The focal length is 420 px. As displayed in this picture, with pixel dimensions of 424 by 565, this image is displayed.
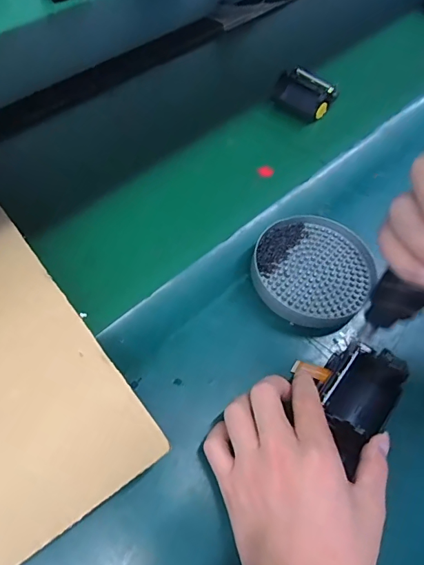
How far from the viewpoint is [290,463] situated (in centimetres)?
27.1

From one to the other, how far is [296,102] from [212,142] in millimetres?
131

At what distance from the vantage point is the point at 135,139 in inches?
20.22

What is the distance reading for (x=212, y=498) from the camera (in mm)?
305

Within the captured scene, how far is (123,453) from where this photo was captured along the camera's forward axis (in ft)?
0.85

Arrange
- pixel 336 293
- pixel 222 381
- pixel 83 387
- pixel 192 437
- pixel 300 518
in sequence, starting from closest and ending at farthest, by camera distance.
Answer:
pixel 300 518
pixel 83 387
pixel 192 437
pixel 222 381
pixel 336 293

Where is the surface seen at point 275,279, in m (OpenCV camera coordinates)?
(0.058, -0.002, 0.398)

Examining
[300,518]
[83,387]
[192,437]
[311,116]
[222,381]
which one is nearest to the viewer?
[300,518]

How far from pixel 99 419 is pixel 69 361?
5.0 cm

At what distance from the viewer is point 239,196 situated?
0.50 meters

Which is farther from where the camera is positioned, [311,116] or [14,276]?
[311,116]

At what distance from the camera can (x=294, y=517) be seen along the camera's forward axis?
254 mm

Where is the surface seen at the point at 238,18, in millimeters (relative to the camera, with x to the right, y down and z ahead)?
(39, -412, 677)

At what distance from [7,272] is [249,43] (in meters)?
0.57

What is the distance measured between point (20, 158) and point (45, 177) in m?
0.04

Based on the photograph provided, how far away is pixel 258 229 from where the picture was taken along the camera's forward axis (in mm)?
424

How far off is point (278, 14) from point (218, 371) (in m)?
0.62

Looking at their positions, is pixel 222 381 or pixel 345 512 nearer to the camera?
pixel 345 512

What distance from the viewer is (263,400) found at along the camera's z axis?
0.981ft

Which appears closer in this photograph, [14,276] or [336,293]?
[14,276]

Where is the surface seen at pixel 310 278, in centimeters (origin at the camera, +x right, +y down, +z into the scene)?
(9.2, -0.2, 40.6)

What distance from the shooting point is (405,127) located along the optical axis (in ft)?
1.72

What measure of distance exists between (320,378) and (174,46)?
1.757 ft
